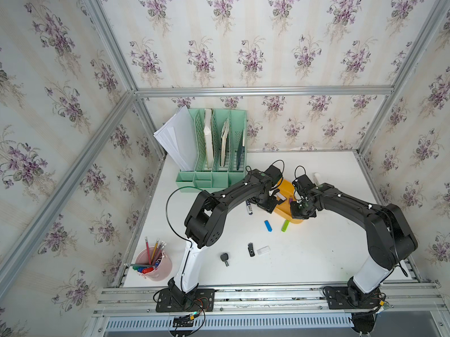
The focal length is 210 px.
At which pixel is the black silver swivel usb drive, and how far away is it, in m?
(250, 246), 0.873 m
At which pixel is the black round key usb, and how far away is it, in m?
(224, 257), 0.815 m
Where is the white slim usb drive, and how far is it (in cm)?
(280, 245), 88.2 cm
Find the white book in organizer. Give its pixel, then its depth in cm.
(209, 161), 107.5 cm
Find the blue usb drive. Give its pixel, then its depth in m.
(266, 222), 0.945 m
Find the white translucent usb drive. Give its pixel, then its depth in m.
(264, 249), 0.867 m
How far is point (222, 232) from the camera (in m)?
0.571
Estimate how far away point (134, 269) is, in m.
0.702
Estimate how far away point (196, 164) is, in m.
1.058
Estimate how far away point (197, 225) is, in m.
0.557
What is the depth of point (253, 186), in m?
0.648
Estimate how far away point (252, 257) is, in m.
0.848
